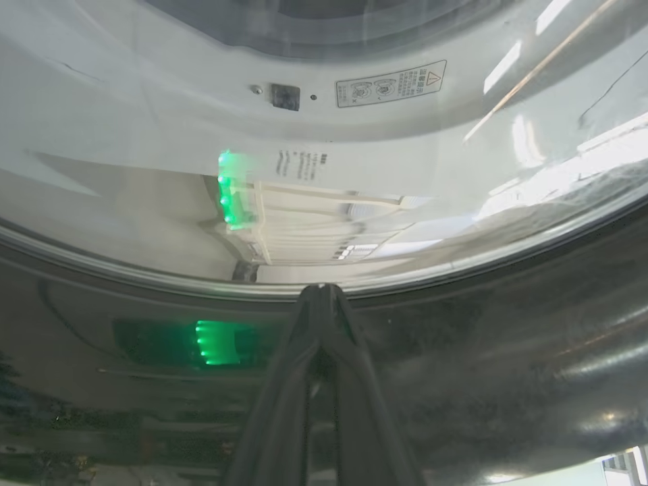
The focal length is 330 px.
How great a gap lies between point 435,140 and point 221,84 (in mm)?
159

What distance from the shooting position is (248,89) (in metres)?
0.222

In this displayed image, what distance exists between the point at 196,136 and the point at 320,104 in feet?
0.330

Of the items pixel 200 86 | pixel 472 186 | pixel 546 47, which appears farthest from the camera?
pixel 472 186

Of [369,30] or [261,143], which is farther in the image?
[261,143]

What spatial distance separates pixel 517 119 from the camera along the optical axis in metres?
0.223

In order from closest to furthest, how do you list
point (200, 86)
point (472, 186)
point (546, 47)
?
point (546, 47)
point (200, 86)
point (472, 186)

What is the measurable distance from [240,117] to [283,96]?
0.125 ft

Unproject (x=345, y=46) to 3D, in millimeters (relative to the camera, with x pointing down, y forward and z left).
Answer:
(-118, 192, -12)

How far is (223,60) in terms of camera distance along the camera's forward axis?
204 mm

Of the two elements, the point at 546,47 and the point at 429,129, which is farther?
the point at 429,129

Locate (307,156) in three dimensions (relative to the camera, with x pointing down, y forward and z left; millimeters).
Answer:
(-69, 259, 14)

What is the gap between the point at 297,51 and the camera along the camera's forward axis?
0.645 feet

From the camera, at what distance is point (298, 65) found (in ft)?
0.674

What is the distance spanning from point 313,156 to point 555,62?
169 mm

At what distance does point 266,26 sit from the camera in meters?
0.182

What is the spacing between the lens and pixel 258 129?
248 millimetres

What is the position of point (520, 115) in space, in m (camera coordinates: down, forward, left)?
(-0.089, 0.219, -0.135)

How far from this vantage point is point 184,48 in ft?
0.645

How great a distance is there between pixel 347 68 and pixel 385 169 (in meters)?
0.085

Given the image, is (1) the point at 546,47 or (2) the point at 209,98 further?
(2) the point at 209,98

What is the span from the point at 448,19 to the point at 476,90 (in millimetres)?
54

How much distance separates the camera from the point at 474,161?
0.848 feet
